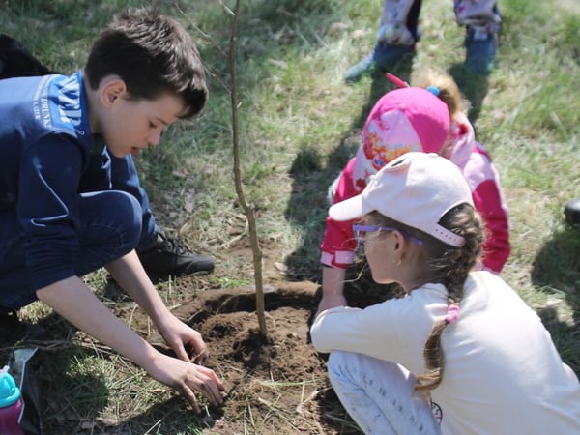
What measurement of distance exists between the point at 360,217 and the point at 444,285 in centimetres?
35

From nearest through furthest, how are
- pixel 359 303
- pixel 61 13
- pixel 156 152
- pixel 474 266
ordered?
pixel 474 266 < pixel 359 303 < pixel 156 152 < pixel 61 13

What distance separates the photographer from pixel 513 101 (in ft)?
14.9

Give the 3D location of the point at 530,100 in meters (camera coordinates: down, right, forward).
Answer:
(-0.67, 1.36, 4.51)

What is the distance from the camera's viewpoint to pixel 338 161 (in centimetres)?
409

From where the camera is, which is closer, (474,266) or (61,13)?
(474,266)

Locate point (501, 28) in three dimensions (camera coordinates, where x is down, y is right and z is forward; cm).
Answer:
(-122, 136, 510)

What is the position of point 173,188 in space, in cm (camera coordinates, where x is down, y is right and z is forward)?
(-14, -57, 380)

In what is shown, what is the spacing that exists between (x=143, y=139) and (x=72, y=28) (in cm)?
284

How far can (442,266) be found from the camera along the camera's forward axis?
203 centimetres

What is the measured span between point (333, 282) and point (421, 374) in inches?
38.4

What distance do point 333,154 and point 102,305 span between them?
2030 millimetres

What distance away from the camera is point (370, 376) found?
7.25 ft

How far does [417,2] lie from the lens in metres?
4.71

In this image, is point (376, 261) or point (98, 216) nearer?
point (376, 261)

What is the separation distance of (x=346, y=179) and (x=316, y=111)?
145cm

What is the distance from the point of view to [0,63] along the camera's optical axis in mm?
3915

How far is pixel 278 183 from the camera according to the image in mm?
3942

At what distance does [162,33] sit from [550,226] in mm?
2075

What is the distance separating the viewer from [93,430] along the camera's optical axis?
8.24 ft

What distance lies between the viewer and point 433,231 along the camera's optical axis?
6.64 feet

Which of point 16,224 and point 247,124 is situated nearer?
point 16,224

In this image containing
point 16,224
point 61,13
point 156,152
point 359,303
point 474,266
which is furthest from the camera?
point 61,13
